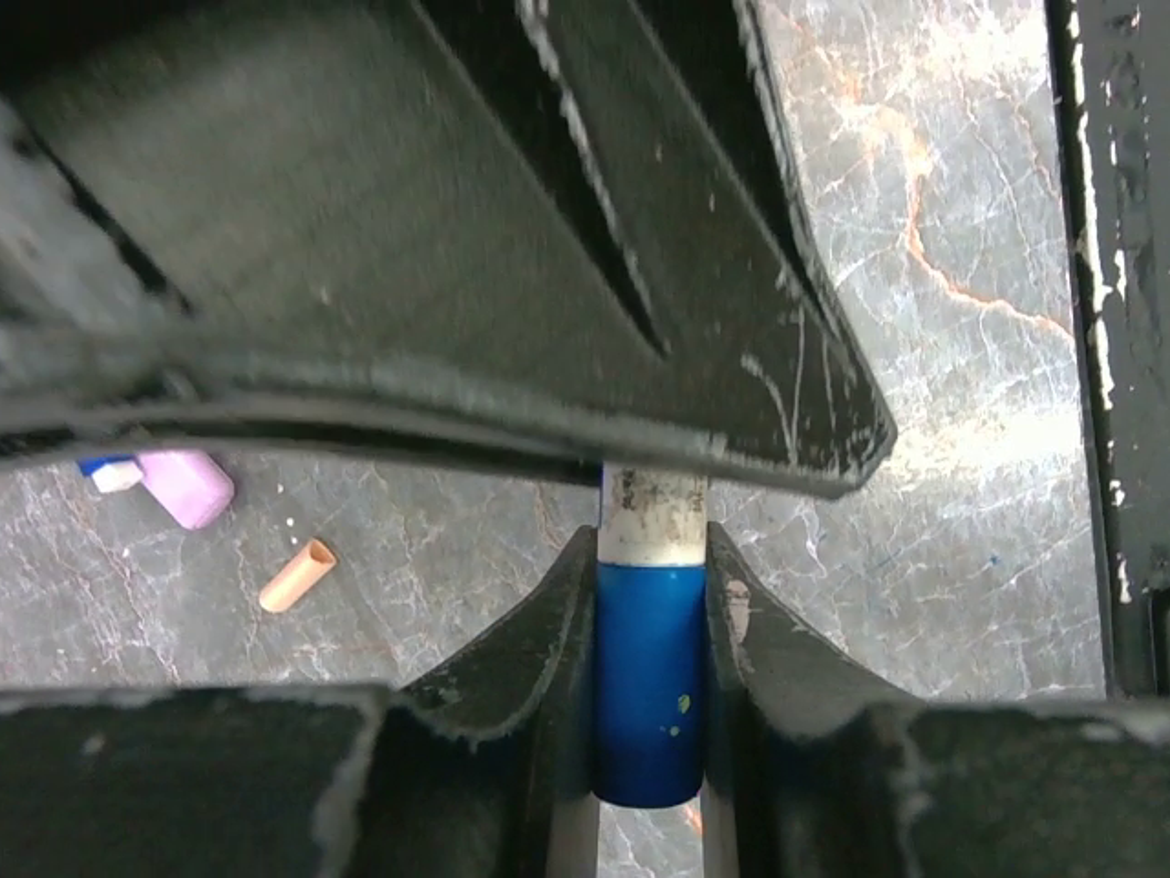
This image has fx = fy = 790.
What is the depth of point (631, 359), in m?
0.077
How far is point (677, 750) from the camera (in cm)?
10.5
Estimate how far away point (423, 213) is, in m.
0.064
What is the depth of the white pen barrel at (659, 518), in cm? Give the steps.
Physical span ≈ 1.4 cm
Edge pixels: (603, 514), (707, 522)
Span in the image = √((707 - 603)² + (522 - 514)²) = 104 px
Distance from the camera = focal length · physical span / span in the image = 790 · 1.4 / 104 = 10.6 cm
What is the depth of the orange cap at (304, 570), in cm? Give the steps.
Physical span ≈ 3.3 cm
Edge pixels: (266, 609), (328, 547)
Span in the image = √((328 - 266)² + (609 - 547)²) = 88 px
Distance from the camera = focal length · physical span / span in the image = 790 · 3.3 / 88 = 29.6 cm
